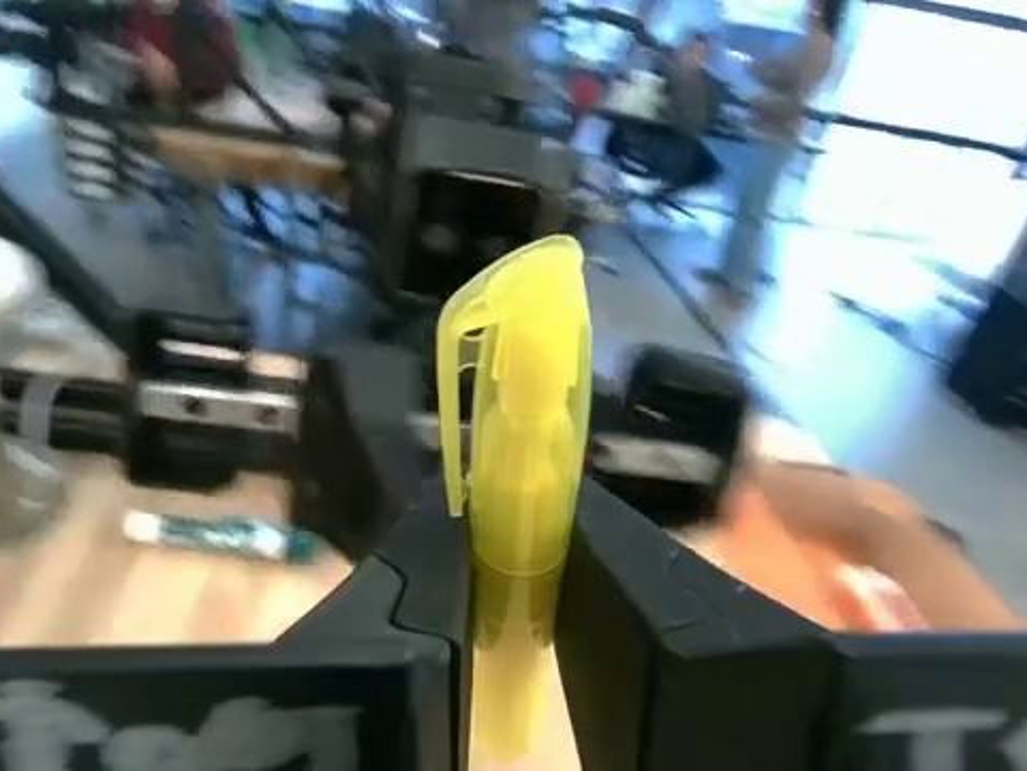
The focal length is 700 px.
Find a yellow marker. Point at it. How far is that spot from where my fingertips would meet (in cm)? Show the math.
Where the fingertips would meet: at (519, 499), depth ≈ 10.9 cm
Yellow marker: at (514, 318), depth ≈ 7.8 cm
Forward = object depth - fingertip depth = 7.8 - 10.9 = -3.1 cm
Right of the fingertips ≈ -0.4 cm
Down from the fingertips ≈ -2.5 cm
Distance = sqrt(forward^2 + right^2 + down^2) = sqrt((-3.1)^2 + (-0.4)^2 + (-2.5)^2) = 4.0 cm
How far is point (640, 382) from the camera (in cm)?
21.2
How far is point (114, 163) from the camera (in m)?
1.489
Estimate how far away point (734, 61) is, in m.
3.918
